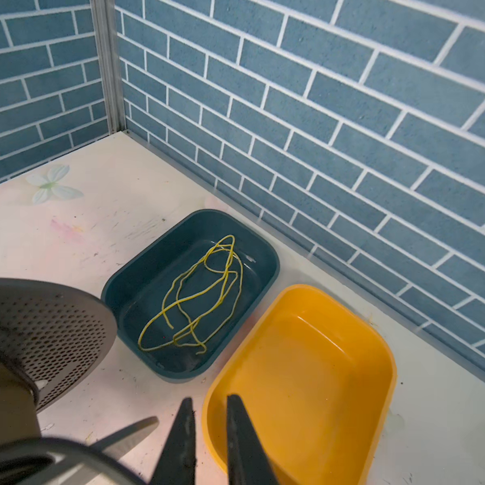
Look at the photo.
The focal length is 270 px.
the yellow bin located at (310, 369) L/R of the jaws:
right
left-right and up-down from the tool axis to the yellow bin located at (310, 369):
14.7 cm right / 22.1 cm down
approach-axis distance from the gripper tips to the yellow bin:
21.2 cm
